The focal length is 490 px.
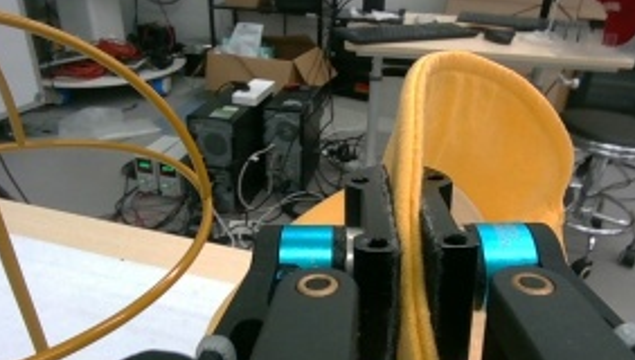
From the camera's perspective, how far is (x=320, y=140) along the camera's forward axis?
223.0cm

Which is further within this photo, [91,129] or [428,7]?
[428,7]

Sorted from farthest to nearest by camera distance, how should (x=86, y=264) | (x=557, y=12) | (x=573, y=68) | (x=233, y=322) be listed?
(x=557, y=12) → (x=573, y=68) → (x=86, y=264) → (x=233, y=322)

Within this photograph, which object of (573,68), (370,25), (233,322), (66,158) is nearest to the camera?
(233,322)

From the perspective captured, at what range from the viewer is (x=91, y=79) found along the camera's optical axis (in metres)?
2.678

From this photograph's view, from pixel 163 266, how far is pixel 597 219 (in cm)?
151.8

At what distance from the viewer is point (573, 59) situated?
1.292m

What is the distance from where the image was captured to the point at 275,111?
5.796 feet

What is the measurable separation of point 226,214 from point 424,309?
1706mm

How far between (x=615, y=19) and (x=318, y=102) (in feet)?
3.484

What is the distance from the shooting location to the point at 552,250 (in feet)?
0.260

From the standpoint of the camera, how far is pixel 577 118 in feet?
4.845

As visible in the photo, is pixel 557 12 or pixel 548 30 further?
pixel 557 12

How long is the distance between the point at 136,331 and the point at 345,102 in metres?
2.643

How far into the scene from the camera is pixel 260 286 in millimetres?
78

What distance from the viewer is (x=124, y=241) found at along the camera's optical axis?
512 millimetres

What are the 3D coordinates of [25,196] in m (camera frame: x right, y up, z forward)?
(-1.083, -0.064, 1.871)

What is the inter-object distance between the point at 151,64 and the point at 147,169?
4.228ft

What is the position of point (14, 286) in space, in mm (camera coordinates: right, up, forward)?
(-118, -42, 195)

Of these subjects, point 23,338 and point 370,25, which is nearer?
point 23,338

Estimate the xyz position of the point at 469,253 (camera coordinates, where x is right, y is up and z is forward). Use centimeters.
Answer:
(2.4, -1.2, 7.7)

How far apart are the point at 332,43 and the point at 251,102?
131.7 centimetres

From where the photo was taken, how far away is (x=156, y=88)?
2.886 m
